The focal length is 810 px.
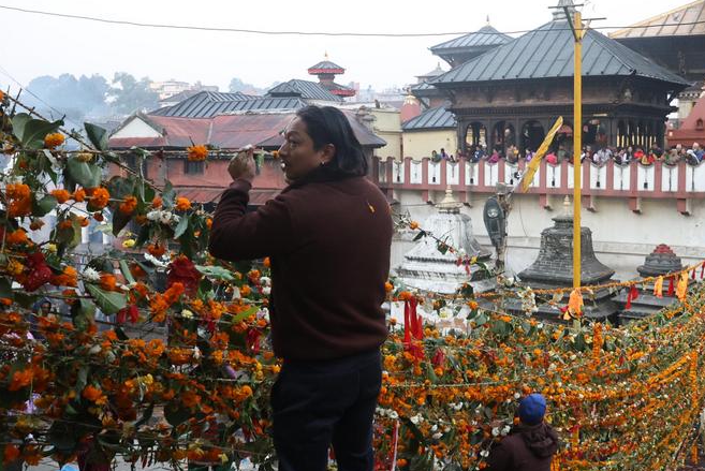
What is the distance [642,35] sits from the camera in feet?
104

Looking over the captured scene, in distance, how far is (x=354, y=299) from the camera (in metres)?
3.05

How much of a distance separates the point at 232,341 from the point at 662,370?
7321mm

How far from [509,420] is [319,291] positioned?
2759mm

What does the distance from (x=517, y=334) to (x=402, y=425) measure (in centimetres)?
195

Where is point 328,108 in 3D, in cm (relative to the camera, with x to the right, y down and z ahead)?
(-9, -47, 302)

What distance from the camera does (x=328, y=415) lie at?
3045mm

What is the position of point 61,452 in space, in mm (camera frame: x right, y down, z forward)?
(-1124, 838, 3192)

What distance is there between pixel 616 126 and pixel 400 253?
298 inches

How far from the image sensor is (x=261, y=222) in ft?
9.43

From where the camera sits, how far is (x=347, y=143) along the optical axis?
311 cm

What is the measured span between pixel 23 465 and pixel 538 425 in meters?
2.95

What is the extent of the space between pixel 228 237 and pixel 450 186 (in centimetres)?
2115

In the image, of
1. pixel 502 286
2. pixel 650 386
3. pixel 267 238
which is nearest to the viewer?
pixel 267 238

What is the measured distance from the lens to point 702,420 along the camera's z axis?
49.1 feet

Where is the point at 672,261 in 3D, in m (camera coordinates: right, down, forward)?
(7.16, 0.57, 18.10)

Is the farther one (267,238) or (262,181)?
(262,181)

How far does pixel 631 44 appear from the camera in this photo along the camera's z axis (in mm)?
32114

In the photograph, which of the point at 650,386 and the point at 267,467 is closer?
the point at 267,467

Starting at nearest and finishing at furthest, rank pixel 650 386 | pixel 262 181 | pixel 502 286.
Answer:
pixel 502 286, pixel 650 386, pixel 262 181

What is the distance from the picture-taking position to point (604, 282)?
1708 cm

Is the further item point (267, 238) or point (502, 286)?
point (502, 286)

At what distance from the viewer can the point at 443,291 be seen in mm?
14603
